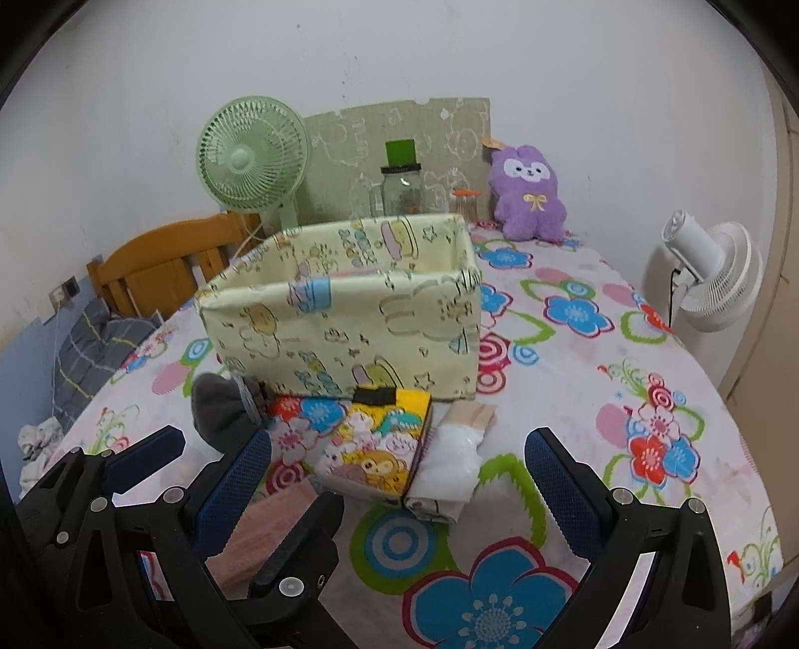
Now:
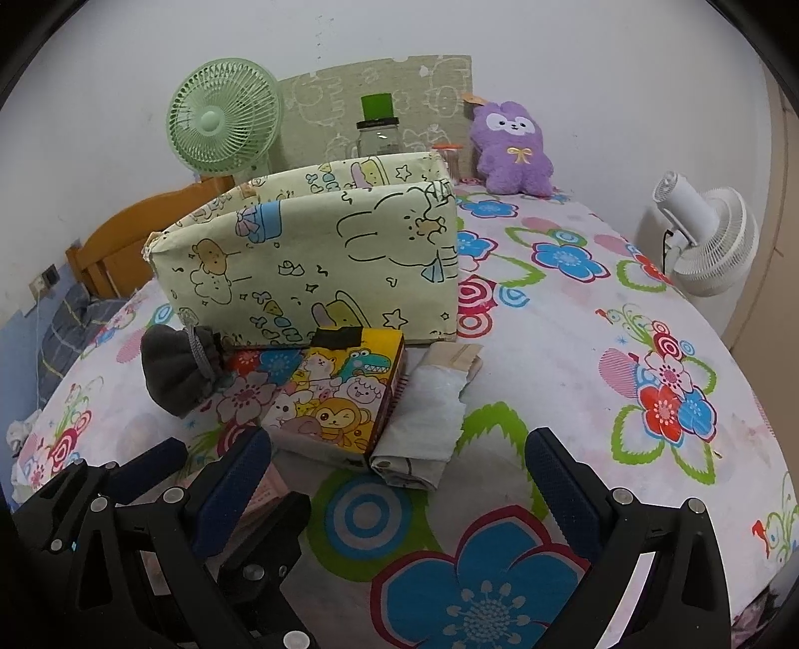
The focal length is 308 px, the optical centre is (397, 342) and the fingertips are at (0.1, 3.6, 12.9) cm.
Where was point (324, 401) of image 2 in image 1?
[367, 453]
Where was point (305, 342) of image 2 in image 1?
[344, 395]
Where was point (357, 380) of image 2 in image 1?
[394, 435]
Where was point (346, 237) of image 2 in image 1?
[387, 315]
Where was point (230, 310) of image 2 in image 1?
[277, 364]
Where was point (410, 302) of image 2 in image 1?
[438, 368]
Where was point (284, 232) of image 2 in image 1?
[333, 306]
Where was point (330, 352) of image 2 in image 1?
[369, 409]
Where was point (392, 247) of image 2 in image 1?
[426, 325]
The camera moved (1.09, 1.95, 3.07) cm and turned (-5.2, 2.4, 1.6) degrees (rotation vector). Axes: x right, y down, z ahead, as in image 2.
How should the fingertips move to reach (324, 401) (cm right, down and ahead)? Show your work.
Match in image 1: (367, 453)
Lens distortion: small
Without the rotation = (367, 453) rotated by (5.2, -2.4, -1.6) degrees = (358, 424)
Disparity in x = 358 - 324 = 34 px
Pixels from centre = 358 - 397 = -39 px
Depth = (focal length * move right - pixels from centre * move ahead) / disparity = (308 * 1.09 - (-39) * 3.07) / 34 = (335.72 - (-119.73)) / 34 = 455.45 / 34 = 13.4 cm
Right of the camera ≈ -3.3 cm
Down from the camera ≈ 2.7 cm
Offset = (right, down, depth) - fingertips = (-3.3, 2.7, 13.4) - (0.1, 3.6, 12.9) = (-3.4, -0.9, 0.5) cm
Between the fingers? maybe
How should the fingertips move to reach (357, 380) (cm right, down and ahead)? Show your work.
Match in image 1: (394, 435)
Lens distortion: small
Without the rotation = (394, 435) rotated by (5.2, -2.4, -1.6) degrees = (383, 406)
Disparity in x = 383 - 357 = 26 px
Pixels from centre = 383 - 397 = -14 px
Depth = (focal length * move right - pixels from centre * move ahead) / disparity = (308 * 1.09 - (-14) * 3.07) / 26 = (335.72 - (-42.98)) / 26 = 378.7 / 26 = 14.6 cm
Right of the camera = (x - centre x) * depth / focal length = (357 - 397) * 14.6 / 308 = -1.9 cm
Down from the camera = (y - centre y) * depth / focal length = (380 - 342) * 14.6 / 308 = 1.8 cm
Offset = (right, down, depth) - fingertips = (-1.9, 1.8, 14.6) - (0.1, 3.6, 12.9) = (-2.0, -1.8, 1.7) cm
Between the fingers? no
